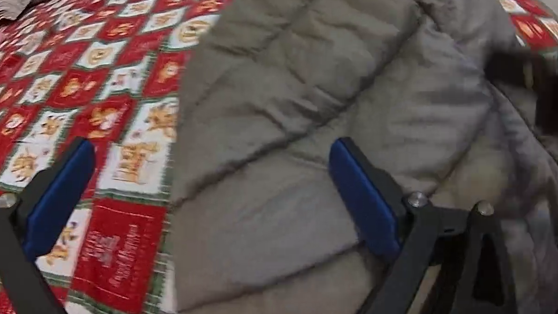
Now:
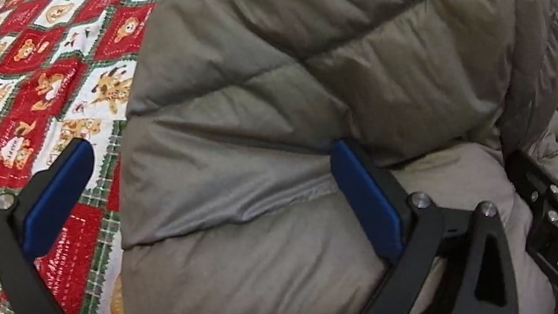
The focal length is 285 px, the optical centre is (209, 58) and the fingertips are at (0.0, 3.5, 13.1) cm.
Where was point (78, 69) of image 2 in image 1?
[130, 104]
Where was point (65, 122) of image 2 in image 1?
[124, 145]
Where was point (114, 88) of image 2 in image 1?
[166, 118]
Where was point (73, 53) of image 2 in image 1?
[123, 91]
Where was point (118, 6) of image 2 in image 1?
[157, 52]
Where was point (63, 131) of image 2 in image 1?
[123, 153]
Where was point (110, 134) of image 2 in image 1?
[167, 153]
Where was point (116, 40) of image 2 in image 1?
[160, 81]
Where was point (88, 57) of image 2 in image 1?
[137, 94]
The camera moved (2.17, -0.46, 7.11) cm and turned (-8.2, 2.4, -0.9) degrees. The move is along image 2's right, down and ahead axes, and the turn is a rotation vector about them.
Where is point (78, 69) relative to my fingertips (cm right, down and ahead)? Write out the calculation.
Match in image 1: (130, 104)
Lens distortion: too large to triangulate
Depth: about 28.1 cm
Right of the camera: about -13.9 cm
Down from the camera: about 1.2 cm
From the fingertips = (right, down, depth) - fingertips = (-13.9, 1.2, 28.1) - (0.0, 3.5, 13.1) = (-13.9, -2.3, 15.0) cm
If I closed now, would that point be between the fingertips? no
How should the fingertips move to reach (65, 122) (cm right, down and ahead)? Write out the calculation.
Match in image 1: (124, 145)
Lens distortion: too large to triangulate
Depth: about 22.3 cm
Right of the camera: about -12.7 cm
Down from the camera: about 5.6 cm
From the fingertips = (right, down, depth) - fingertips = (-12.7, 5.6, 22.3) - (0.0, 3.5, 13.1) = (-12.7, 2.1, 9.2) cm
If I closed now, would that point be between the fingertips? no
